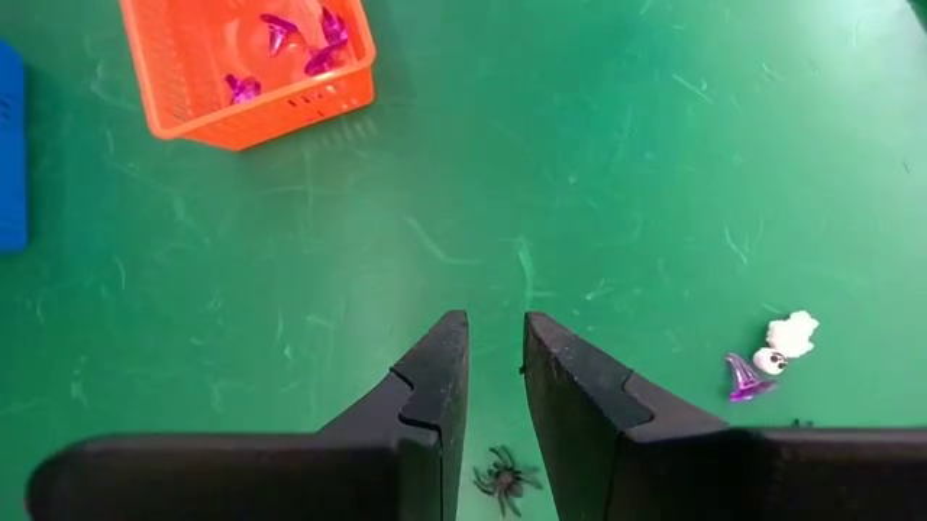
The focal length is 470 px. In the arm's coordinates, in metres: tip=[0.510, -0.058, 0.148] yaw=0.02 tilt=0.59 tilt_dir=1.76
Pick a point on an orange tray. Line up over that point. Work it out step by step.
Orange tray: at (197, 38)
Where the gripper would land: (513, 355)
Offset right in the picture ≈ -0.183 m
Offset up in the picture ≈ 0.187 m
Picture right, in the arm's axes = (cos(yaw), sin(yaw)) = (cos(0.02), sin(0.02)) = (1.000, 0.020)
Picture up, in the arm's axes = (-sin(yaw), cos(yaw)) = (-0.020, 1.000)
Move = offset right * picture right + offset up * picture up = -0.183 * (1.000, 0.020) + 0.187 * (-0.020, 1.000) = (-0.187, 0.183) m
Target = tip + move = (0.510, -0.058) + (-0.187, 0.183) = (0.323, 0.125) m
Distance to move = sqrt((-0.187)^2 + 0.183^2) = 0.262 m
Lined up before moving (within 0.02 m)? 0.262 >= 0.02, so no
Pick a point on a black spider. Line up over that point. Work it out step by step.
Black spider: at (497, 482)
Where the gripper would land: (513, 355)
Offset right in the picture ≈ -0.009 m
Offset up in the picture ≈ -0.063 m
Picture right, in the arm's axes = (cos(yaw), sin(yaw)) = (cos(0.02), sin(0.02)) = (1.000, 0.020)
Picture up, in the arm's axes = (-sin(yaw), cos(yaw)) = (-0.020, 1.000)
Move = offset right * picture right + offset up * picture up = -0.009 * (1.000, 0.020) + (-0.063) * (-0.020, 1.000) = (-0.008, -0.063) m
Target = tip + move = (0.510, -0.058) + (-0.008, -0.063) = (0.502, -0.121) m
Distance to move = sqrt((-0.008)^2 + (-0.063)^2) = 0.064 m
Lined up before moving (within 0.02 m)? 0.064 >= 0.02, so no
